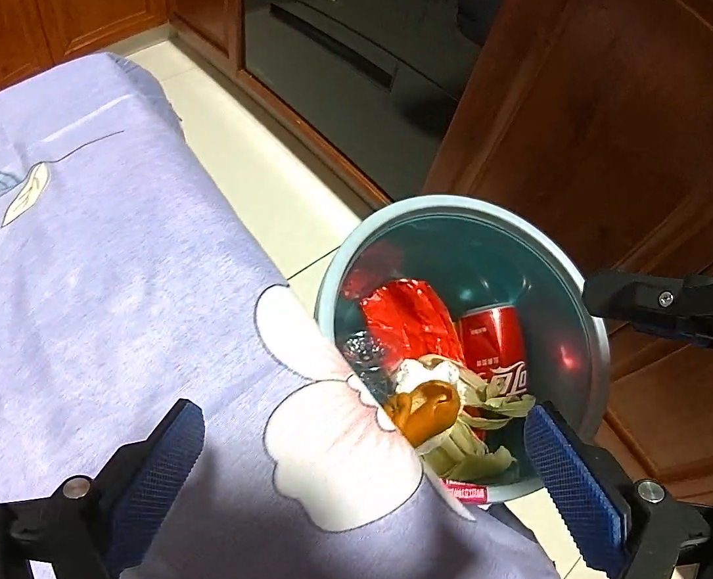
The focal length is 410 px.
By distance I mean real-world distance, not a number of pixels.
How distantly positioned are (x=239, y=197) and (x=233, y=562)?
2.591ft

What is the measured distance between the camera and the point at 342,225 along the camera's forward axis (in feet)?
2.73

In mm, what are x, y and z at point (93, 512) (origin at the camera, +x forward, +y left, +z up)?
(59, 52, -44)

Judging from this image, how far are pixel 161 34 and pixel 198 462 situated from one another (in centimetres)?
144.6

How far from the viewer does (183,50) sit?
3.549ft

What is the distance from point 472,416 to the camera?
324mm

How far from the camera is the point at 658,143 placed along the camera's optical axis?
1.006 ft

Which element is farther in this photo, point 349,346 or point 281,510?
point 349,346

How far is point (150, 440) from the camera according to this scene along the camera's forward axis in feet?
0.28

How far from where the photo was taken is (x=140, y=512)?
6.9cm

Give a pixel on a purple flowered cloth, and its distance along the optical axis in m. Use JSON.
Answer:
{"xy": [78, 296], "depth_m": 0.174}

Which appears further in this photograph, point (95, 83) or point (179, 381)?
point (95, 83)

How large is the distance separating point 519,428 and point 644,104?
0.34 meters

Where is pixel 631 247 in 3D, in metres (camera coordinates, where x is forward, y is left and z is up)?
(0.398, -0.325, 0.051)

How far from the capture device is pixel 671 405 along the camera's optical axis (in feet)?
1.44

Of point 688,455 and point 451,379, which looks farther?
point 688,455

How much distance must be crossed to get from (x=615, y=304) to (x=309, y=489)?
143 millimetres

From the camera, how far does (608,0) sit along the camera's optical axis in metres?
0.26
